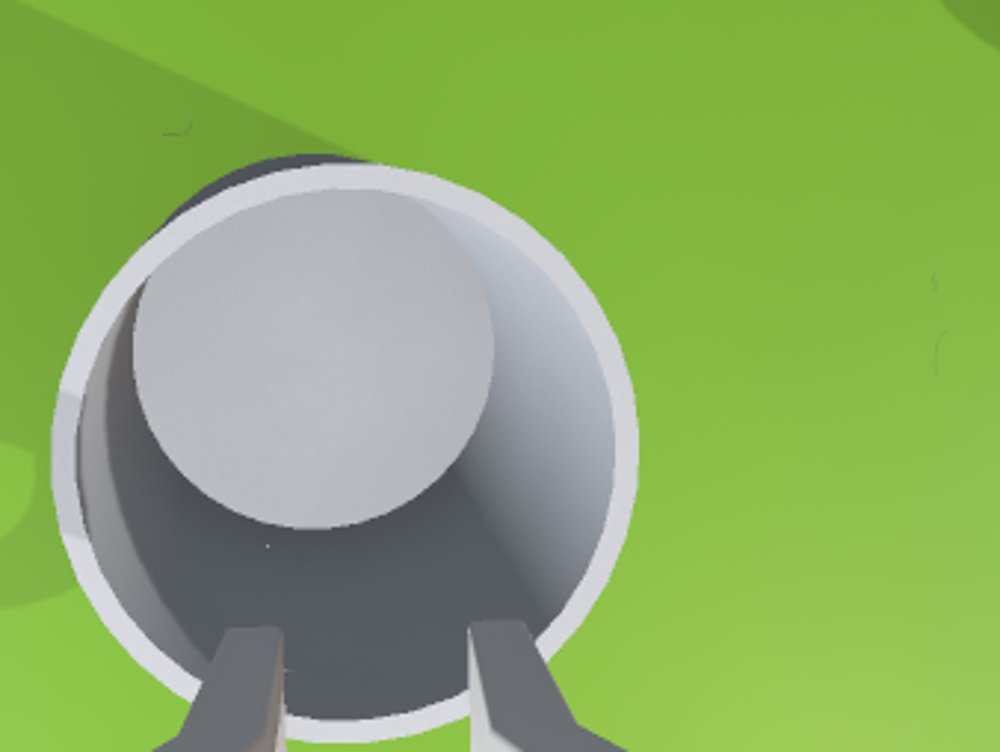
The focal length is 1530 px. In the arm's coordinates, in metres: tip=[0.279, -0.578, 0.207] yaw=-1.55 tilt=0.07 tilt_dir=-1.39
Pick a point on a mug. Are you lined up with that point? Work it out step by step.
Mug: at (344, 439)
Going straight down, the gripper lands at: (321, 457)
Gap right in the picture ≈ 0.004 m
Gap up in the picture ≈ 0.003 m
Picture right, in the arm's axes = (cos(yaw), sin(yaw)) = (cos(-1.55), sin(-1.55)) = (0.021, -1.000)
Picture up, in the arm's axes = (-sin(yaw), cos(yaw)) = (1.000, 0.021)
Move = gap right * picture right + gap up * picture up = 0.004 * (0.021, -1.000) + 0.003 * (1.000, 0.021) = (0.003, -0.004) m
Goal = tip + move = (0.279, -0.578) + (0.003, -0.004) = (0.282, -0.582) m
Distance to move = sqrt(0.003^2 + (-0.004)^2) = 0.005 m
Lined up (within 0.02 m)? 0.005 < 0.02, so yes
